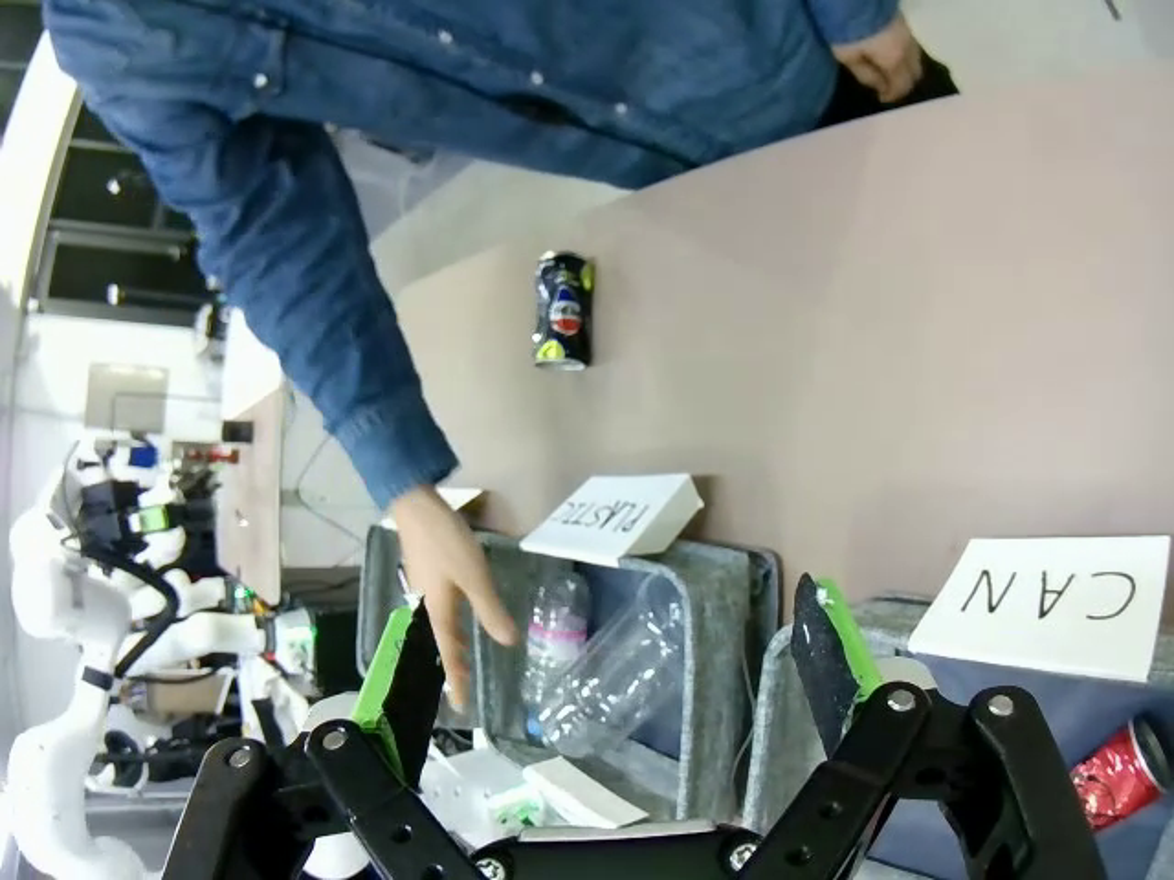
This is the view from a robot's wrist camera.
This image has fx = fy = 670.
How wide do my fingers need to spread to hold the black-blue can? Use centimetres. Roughly is fine. Say it as you would aloud. Answer: Five centimetres
Which one is more distant from the lens: the black-blue can or the bare table? Answer: The black-blue can
The black-blue can length? Use centimetres. Roughly is fine. Say it as you would aloud. Answer: Eleven centimetres
The black-blue can at (564,310) from the bare table at (881,275), distance? Use centimetres. Roughly is fine. Say it as you would aloud. Answer: Thirty-one centimetres
